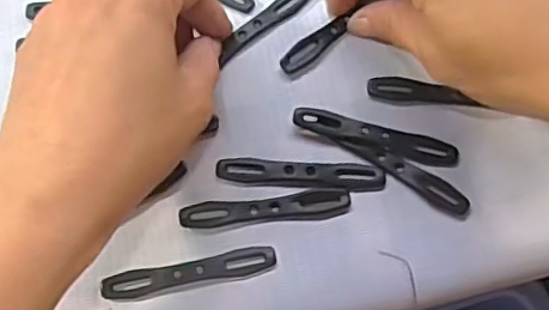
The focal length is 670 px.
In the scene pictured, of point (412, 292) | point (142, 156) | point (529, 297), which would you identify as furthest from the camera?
point (529, 297)

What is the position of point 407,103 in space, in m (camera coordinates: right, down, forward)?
(0.057, -0.023, 0.294)

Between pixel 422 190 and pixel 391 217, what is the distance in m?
0.017

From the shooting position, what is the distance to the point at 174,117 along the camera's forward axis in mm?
225

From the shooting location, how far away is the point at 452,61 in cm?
24.5

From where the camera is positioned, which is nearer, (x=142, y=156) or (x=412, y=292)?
(x=142, y=156)

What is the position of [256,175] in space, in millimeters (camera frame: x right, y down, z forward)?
(-8, 8, 281)

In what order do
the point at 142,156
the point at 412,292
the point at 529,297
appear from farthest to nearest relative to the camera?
the point at 529,297 → the point at 412,292 → the point at 142,156

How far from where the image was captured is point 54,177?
0.196 m

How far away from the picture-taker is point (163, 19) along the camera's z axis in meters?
0.224

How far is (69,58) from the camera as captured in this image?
213 millimetres

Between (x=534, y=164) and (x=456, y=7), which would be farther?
(x=534, y=164)

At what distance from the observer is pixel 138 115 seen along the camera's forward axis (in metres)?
0.211

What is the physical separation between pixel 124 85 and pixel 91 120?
1.6 centimetres

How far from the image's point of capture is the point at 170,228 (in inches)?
10.81

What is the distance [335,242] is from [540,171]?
9.1 cm

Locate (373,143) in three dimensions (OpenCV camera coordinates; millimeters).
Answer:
(41, -5, 285)

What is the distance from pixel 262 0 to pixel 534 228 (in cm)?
15.1

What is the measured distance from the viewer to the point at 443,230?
0.279 metres

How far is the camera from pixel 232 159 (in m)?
0.283

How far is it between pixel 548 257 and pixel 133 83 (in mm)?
179

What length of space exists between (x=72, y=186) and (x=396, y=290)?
0.452ft
